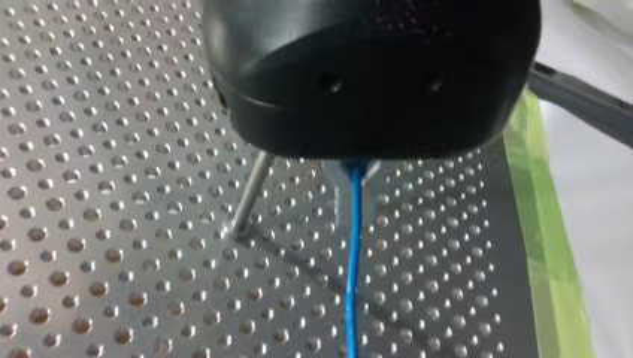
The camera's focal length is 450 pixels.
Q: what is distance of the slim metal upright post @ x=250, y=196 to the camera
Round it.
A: roughly 10 in
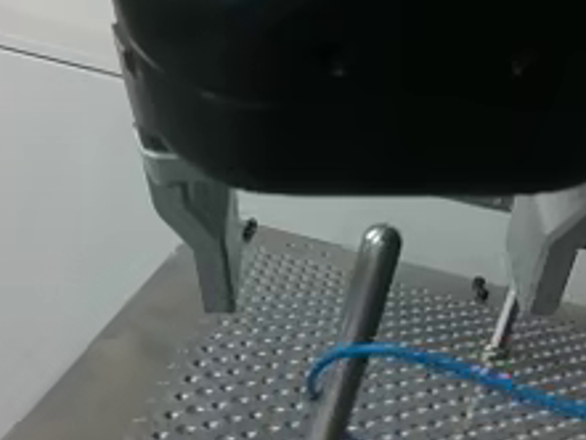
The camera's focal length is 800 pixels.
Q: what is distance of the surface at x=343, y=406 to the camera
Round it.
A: roughly 10 in
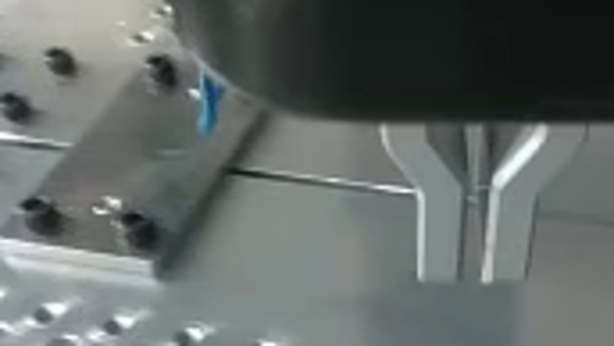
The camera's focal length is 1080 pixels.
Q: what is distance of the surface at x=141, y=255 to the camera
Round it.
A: roughly 12 in
